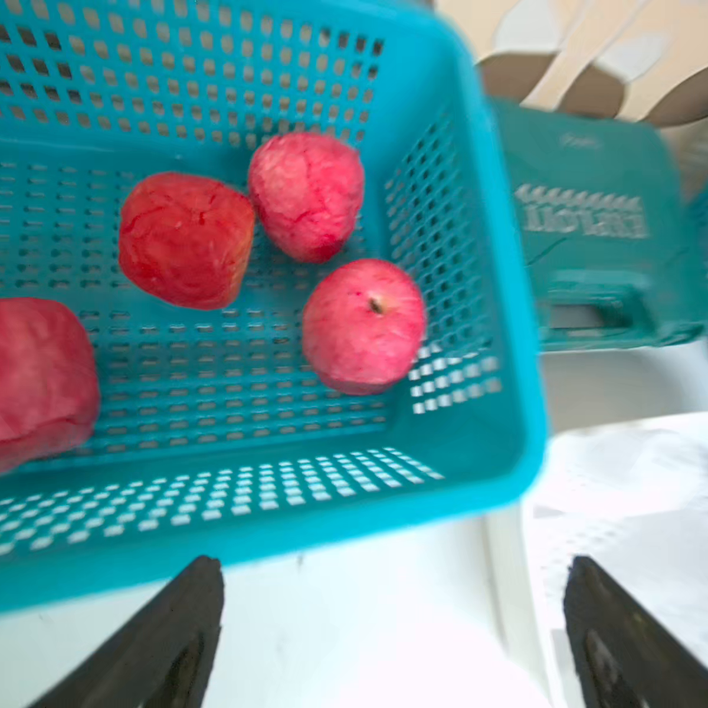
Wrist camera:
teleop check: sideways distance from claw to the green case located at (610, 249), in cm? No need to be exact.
17 cm to the right
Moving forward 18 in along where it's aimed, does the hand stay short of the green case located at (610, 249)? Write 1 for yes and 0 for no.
0
